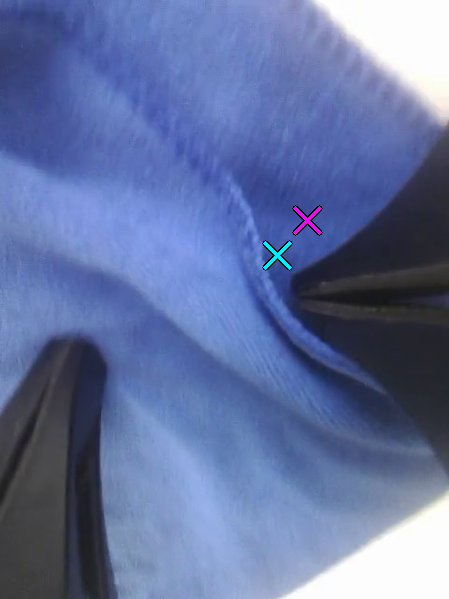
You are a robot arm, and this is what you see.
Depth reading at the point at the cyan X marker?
About 11.4cm
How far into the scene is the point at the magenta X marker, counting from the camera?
About 11.4cm
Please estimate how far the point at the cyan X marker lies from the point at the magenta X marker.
About 1.1cm
